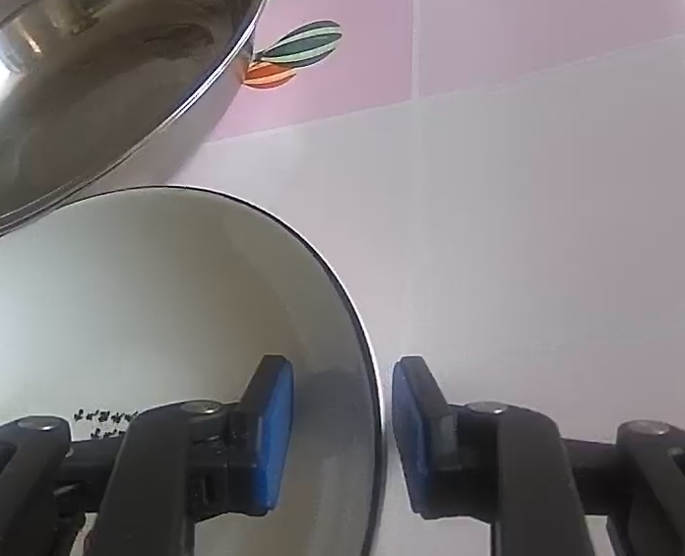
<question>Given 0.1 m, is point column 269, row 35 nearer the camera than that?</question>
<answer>no</answer>
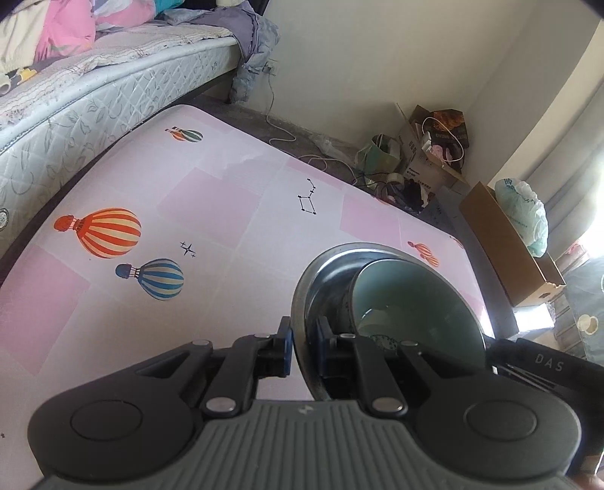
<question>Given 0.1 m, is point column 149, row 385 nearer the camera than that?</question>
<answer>yes</answer>
